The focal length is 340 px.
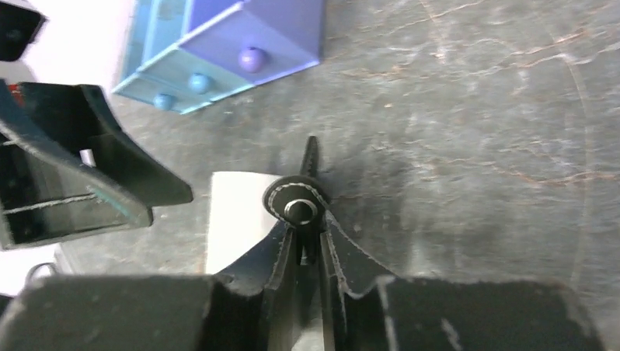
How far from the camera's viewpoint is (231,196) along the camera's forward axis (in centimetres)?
21.3

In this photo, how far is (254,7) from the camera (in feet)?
0.66

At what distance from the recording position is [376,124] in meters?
0.20

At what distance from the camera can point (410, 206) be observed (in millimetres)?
179

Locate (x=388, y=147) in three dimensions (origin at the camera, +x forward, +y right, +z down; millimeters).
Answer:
(196, 45, -16)

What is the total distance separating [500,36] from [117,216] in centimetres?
23.4

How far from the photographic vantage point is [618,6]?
0.440ft

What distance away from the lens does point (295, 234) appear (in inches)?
4.94

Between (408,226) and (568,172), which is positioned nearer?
(568,172)

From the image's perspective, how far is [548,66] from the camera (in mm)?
147

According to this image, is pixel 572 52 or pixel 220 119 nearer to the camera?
pixel 572 52

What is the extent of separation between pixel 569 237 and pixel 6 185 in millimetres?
284

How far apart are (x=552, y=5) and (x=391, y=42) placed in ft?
0.27

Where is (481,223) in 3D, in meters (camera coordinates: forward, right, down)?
(0.154, 0.079, 0.022)

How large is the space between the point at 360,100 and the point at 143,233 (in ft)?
1.09

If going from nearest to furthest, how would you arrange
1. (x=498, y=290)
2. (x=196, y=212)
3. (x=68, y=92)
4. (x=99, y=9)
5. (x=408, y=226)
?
(x=498, y=290)
(x=408, y=226)
(x=68, y=92)
(x=196, y=212)
(x=99, y=9)

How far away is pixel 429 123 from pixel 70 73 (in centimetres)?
73.4

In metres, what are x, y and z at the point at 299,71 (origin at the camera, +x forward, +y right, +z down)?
(0.264, -0.008, -0.081)

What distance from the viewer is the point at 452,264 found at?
15.9cm

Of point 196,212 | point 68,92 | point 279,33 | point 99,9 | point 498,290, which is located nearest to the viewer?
point 498,290

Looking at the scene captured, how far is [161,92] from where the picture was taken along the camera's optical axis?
13.14 inches

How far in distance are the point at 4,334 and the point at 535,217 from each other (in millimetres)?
164

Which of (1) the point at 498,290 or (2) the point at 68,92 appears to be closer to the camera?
(1) the point at 498,290
